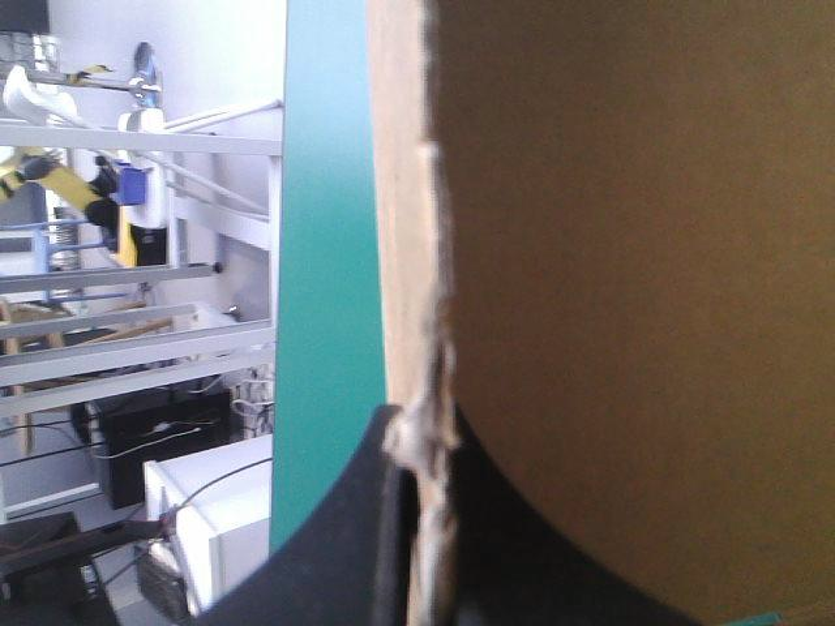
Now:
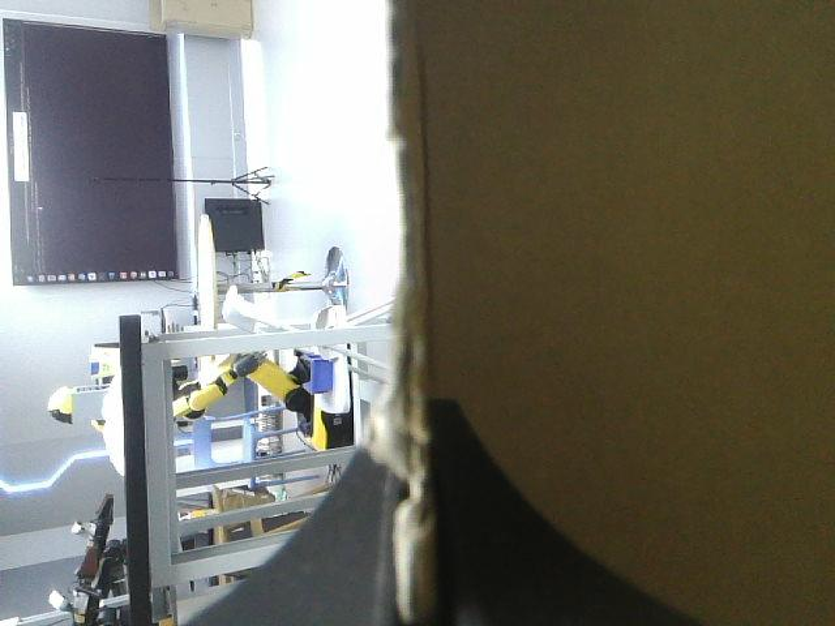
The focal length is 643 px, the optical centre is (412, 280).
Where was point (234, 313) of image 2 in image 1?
[20, 101]
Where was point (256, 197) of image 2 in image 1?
out of view
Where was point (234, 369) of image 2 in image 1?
[20, 171]
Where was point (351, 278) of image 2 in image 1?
[166, 82]
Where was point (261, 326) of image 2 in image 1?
[57, 120]
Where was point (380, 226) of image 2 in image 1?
[202, 22]
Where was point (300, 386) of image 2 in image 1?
[105, 198]
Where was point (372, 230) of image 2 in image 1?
[193, 26]
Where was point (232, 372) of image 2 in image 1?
[19, 174]
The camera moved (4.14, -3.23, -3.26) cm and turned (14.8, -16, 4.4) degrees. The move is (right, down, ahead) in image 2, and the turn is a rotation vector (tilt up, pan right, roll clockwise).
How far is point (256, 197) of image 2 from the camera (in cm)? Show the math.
Match in image 1: out of view, so can't triangulate
Depth ≈ 522.8 cm
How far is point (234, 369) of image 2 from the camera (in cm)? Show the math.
Match in image 1: (20, 171)
Lens distortion: small
With the camera's turn undone = (20, 171) rotated by (-14.8, 16, -4.4) degrees = (237, 362)
Parallax in y = 362 - 369 = -7 px, too small to triangulate
Depth ≈ 360.8 cm
